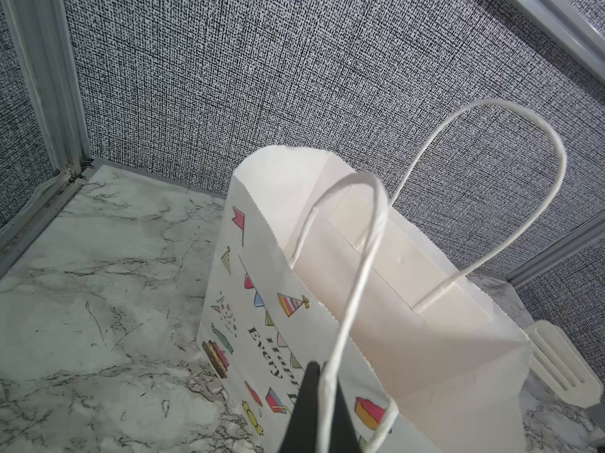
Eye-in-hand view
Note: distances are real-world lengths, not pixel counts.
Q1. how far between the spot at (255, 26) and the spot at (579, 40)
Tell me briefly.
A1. Straight-line distance, the spot at (255, 26) to the spot at (579, 40): 47.1cm.

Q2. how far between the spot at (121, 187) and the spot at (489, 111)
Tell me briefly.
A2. Straight-line distance, the spot at (121, 187) to the spot at (489, 111): 65.0cm.

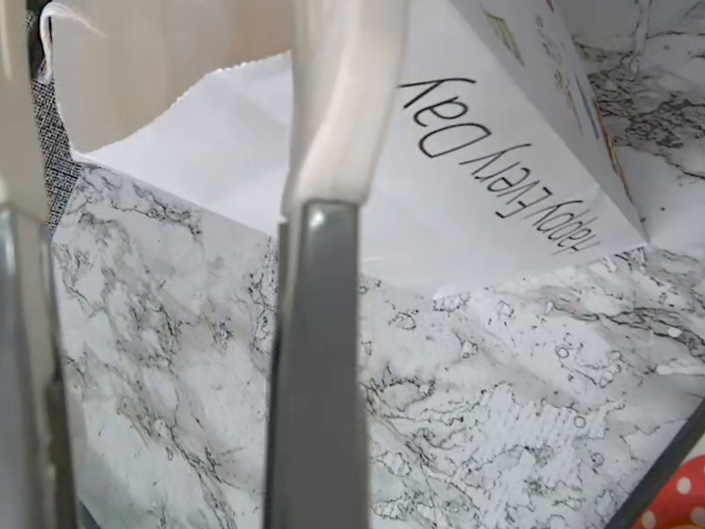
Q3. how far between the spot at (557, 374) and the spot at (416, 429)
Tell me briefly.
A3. Straight-line distance, the spot at (557, 374) to the spot at (416, 429): 8.1cm.

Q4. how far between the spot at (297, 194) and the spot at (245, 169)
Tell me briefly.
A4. Straight-line distance, the spot at (297, 194) to the spot at (245, 169): 14.4cm.

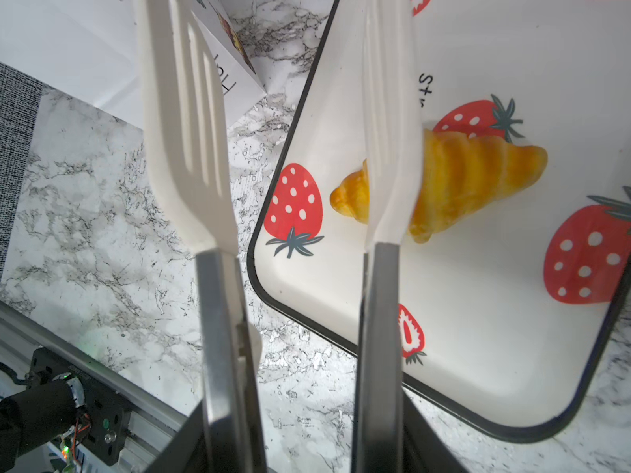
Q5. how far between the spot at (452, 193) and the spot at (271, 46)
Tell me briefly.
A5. Straight-line distance, the spot at (452, 193) to the spot at (271, 46): 24.8cm.

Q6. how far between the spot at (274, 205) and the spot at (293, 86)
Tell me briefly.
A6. Straight-line distance, the spot at (274, 205) to the spot at (293, 86): 12.4cm.

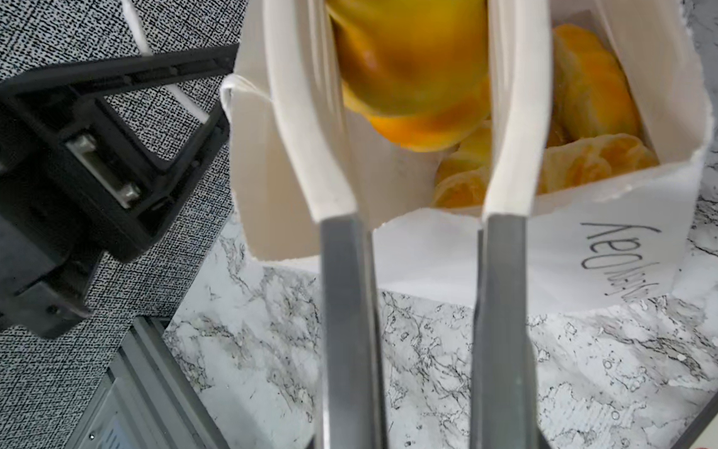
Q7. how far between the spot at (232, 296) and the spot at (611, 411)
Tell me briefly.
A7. Straight-line distance, the spot at (232, 296) to the spot at (611, 411): 41.5cm.

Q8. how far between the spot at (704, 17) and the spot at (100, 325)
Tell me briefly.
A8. Straight-line distance, the spot at (704, 17) to the spot at (100, 325): 73.7cm.

